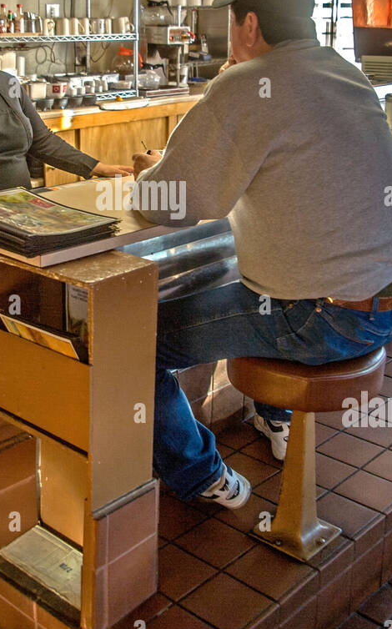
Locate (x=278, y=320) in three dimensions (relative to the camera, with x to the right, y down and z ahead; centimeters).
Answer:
(21, 1, 227)

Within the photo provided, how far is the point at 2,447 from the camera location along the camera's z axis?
88.7 inches

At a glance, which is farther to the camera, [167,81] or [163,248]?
[167,81]

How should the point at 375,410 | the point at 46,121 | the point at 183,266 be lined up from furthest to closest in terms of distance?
the point at 46,121 > the point at 375,410 > the point at 183,266

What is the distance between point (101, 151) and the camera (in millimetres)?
6023

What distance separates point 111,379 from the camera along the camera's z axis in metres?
1.91

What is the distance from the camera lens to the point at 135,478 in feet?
6.81

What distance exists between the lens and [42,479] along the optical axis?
8.06 ft

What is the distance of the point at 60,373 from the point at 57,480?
60cm

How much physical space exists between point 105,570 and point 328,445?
1.35m

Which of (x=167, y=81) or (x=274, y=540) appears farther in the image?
(x=167, y=81)

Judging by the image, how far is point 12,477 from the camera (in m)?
2.32

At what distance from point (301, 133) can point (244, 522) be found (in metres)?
1.21

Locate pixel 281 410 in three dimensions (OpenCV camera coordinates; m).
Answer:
(0.30, 0.33, 3.06)

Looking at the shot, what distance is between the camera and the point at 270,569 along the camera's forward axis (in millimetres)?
2404

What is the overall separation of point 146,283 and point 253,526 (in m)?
1.01

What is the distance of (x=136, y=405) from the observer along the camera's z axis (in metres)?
2.00

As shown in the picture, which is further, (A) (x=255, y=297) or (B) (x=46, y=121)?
(B) (x=46, y=121)

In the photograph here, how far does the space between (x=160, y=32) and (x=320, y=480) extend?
503 centimetres

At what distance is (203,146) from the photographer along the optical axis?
211cm

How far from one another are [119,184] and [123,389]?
0.81 meters

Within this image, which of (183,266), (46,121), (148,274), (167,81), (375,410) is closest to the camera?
(148,274)

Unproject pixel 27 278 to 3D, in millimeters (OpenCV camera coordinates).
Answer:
(-445, -95, 2219)
